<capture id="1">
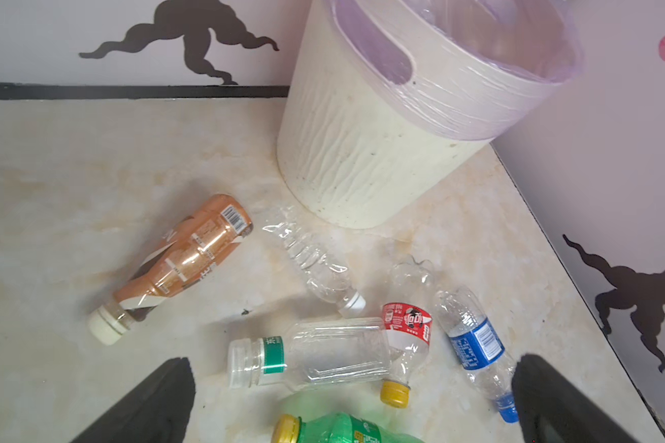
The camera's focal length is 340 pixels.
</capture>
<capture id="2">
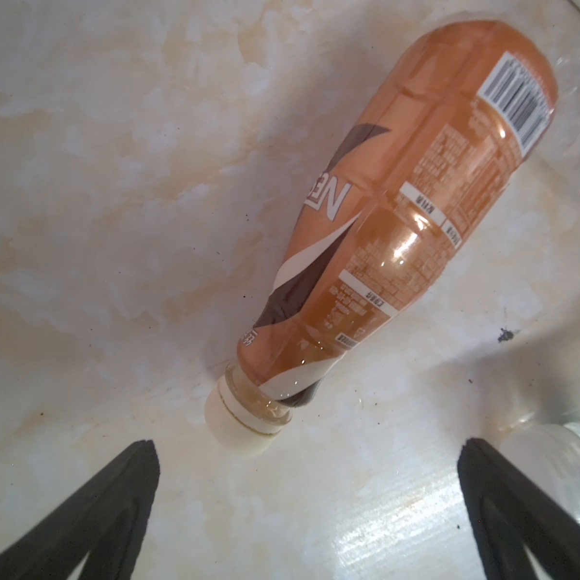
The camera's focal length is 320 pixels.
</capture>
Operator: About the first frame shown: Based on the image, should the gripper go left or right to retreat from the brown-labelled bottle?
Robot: right
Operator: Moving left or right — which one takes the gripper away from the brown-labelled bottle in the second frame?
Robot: left
